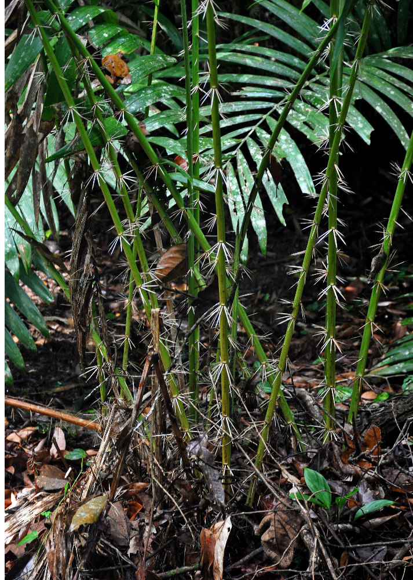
Taking depth into account, the spot at pixel (69, 461) and the dried leaf sheath @ (84, 281) are seventy-six centimetres apart.
The estimated depth of the spot at pixel (45, 188) from the camera is one hundred eighty-nine centimetres.
Between the spot at pixel (69, 461) and the rotting leaf @ (207, 468), the lens is nearest to the rotting leaf @ (207, 468).
